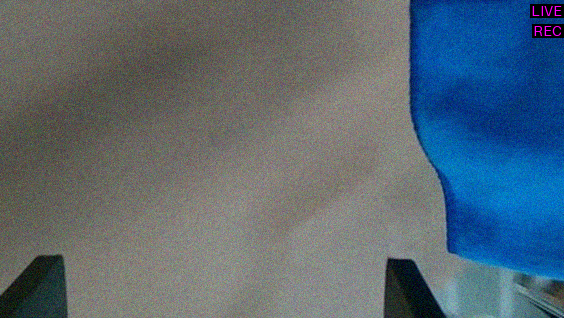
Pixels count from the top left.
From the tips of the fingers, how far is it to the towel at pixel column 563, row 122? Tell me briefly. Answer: Estimated at 0.178 m.
